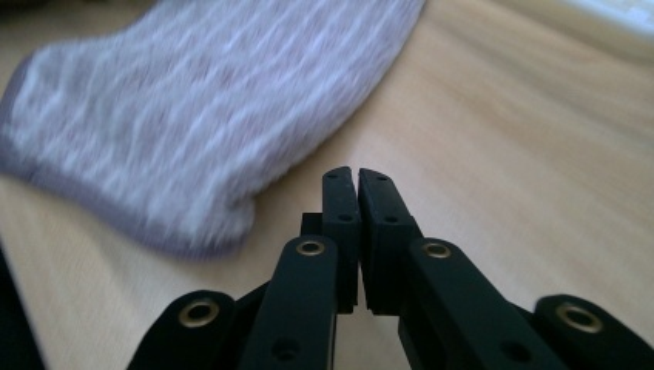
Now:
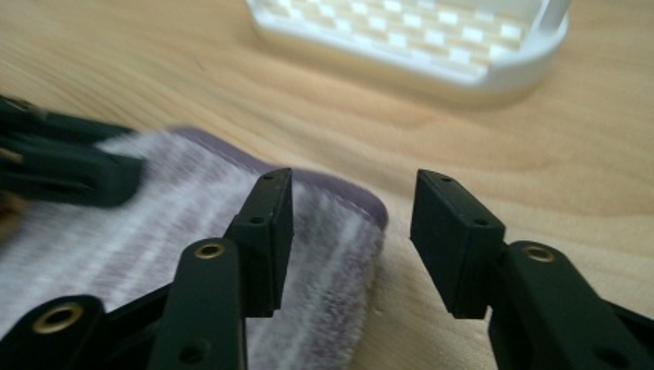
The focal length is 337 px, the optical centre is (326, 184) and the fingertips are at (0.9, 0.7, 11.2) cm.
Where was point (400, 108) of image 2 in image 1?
[567, 46]
